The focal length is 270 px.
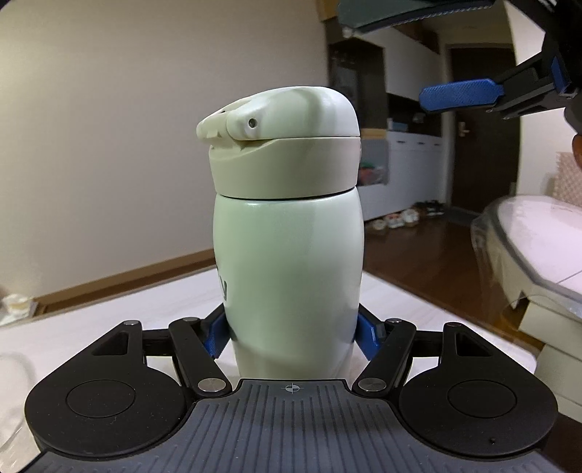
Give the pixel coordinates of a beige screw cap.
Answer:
(287,164)

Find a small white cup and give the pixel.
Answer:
(17, 303)

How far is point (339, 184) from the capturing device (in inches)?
3.84

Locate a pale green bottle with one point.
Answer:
[291,276]

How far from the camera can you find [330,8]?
1.405 metres

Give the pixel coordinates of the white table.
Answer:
[110, 319]

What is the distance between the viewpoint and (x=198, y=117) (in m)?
1.288

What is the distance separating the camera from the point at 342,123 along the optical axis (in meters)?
0.090

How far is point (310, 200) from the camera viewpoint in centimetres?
9.4

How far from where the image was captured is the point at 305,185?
9.2 centimetres
